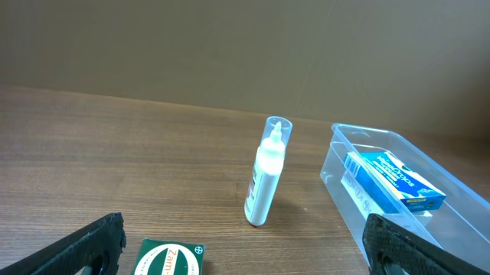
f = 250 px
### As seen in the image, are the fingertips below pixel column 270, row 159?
Yes

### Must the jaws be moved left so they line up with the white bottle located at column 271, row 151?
No

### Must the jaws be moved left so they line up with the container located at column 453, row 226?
No

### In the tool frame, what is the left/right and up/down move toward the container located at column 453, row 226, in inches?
Right: 10.4 in, down: 6.5 in

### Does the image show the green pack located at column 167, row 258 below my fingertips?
Yes

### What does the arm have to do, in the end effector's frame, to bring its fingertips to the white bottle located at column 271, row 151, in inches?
Right: 1.1 in, down: 2.5 in, forward: 6.7 in

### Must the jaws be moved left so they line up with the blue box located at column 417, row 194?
No

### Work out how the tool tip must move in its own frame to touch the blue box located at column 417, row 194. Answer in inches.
Right: 8.6 in, down: 5.1 in, forward: 7.0 in

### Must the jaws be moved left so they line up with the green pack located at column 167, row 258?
Yes

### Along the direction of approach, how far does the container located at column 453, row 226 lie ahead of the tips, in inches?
6.3 in

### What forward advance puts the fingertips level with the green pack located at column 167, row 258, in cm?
8.4 cm

